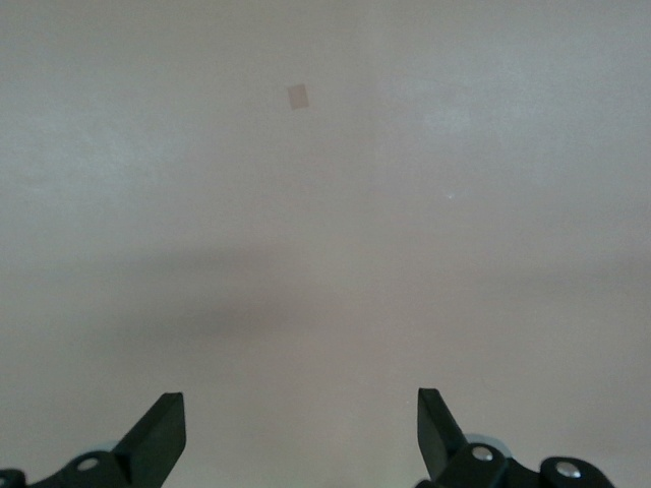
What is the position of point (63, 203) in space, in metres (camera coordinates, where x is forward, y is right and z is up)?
(0.542, -0.368, 0.062)

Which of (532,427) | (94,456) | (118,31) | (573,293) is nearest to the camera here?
(94,456)

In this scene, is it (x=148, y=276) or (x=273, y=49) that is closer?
(x=273, y=49)

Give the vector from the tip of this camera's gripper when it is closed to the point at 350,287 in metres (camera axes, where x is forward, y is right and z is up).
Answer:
(0.397, 0.041, 0.007)

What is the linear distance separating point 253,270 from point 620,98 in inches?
20.99

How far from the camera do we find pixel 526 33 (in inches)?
19.15

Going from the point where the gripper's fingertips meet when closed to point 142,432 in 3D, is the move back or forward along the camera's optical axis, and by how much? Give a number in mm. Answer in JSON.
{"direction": "back", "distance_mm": 44}

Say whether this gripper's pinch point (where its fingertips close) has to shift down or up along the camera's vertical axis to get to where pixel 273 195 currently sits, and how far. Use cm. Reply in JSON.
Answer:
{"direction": "up", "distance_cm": 13.4}

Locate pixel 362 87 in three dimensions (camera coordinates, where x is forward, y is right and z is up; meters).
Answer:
(0.504, 0.044, 0.206)

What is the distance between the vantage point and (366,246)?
0.549 metres

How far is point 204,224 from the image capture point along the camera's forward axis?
0.546 metres

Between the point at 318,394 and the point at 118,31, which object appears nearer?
the point at 118,31

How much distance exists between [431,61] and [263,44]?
0.700ft

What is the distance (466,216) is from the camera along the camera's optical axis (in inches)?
21.11

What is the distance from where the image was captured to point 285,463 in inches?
24.55

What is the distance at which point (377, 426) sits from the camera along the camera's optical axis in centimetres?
60.7

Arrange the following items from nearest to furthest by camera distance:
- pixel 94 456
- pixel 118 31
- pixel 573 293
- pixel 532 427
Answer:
pixel 94 456
pixel 118 31
pixel 573 293
pixel 532 427

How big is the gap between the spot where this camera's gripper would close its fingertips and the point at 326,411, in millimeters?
477

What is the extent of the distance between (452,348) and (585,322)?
19.4 cm

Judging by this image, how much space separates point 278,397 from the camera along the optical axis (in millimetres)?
599

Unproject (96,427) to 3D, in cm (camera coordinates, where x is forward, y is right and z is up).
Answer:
(61.4, -36.5, -28.2)

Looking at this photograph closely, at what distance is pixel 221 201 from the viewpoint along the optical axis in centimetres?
53.9

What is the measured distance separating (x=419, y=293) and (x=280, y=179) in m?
0.251

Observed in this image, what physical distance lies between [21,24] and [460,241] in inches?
24.90

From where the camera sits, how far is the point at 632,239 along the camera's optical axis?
1.765ft

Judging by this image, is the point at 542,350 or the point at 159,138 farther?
the point at 542,350

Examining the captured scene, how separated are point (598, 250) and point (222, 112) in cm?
54.5
